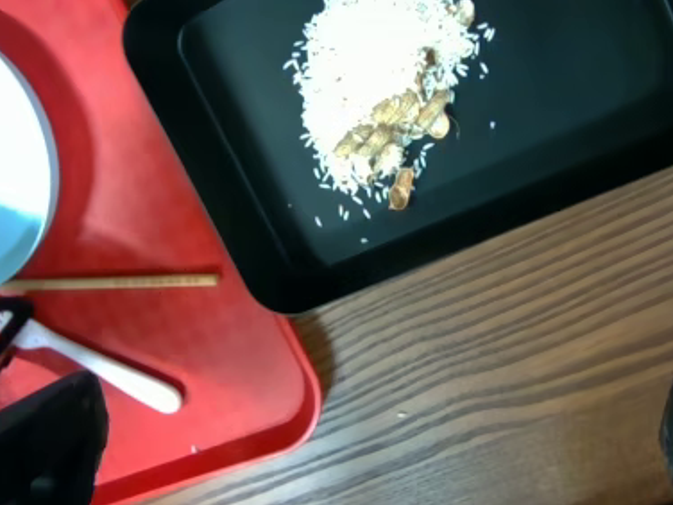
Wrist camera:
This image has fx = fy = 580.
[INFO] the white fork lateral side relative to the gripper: left
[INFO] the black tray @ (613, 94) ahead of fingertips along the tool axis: 221 mm
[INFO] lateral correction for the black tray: right
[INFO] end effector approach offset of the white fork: 226 mm
